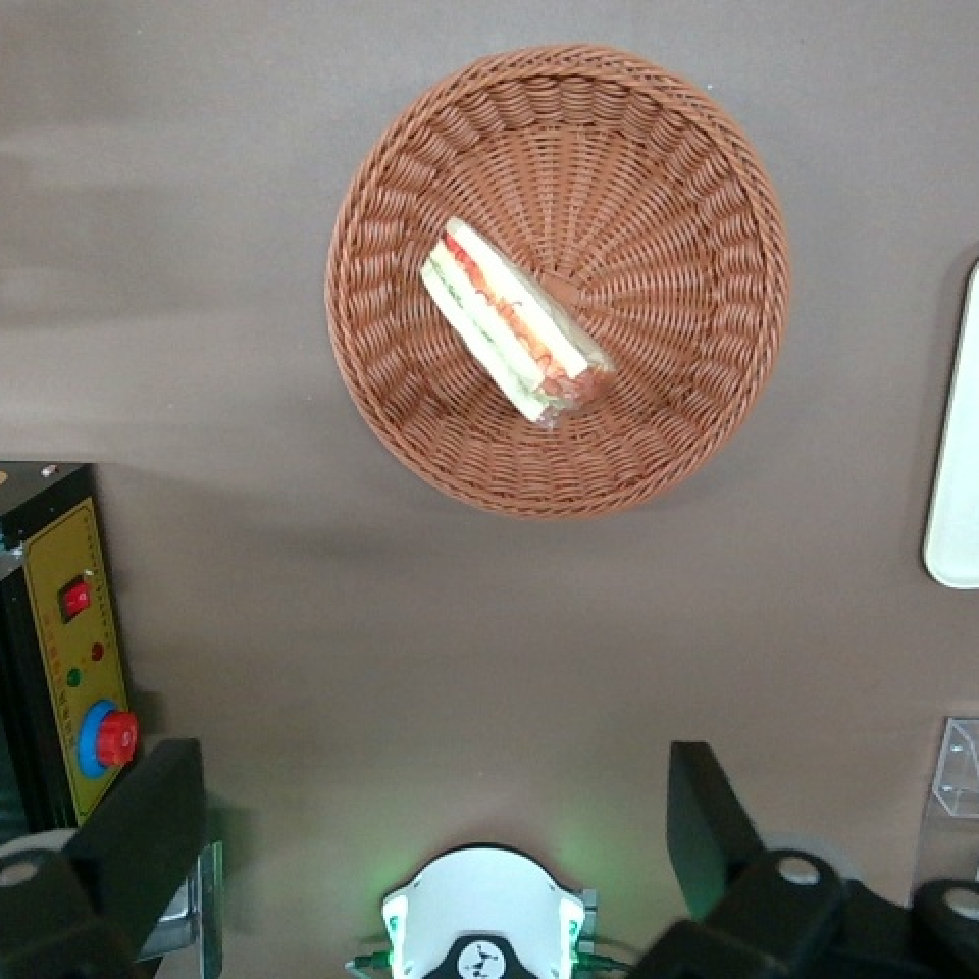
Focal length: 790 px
> how much sideways and how much vertical for the gripper to target the reddish-brown wicker basket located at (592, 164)
(a) 73 millimeters to the left, then 209 millimeters down
(b) 73 millimeters to the right, then 209 millimeters down
(c) 73 millimeters to the left, then 209 millimeters up
(d) 73 millimeters to the right, then 209 millimeters up
d
> How far forward until the jaws are level with the reddish-brown wicker basket?
(a) 633 millimeters
(b) 143 millimeters
(c) 235 millimeters
(d) 385 millimeters
d
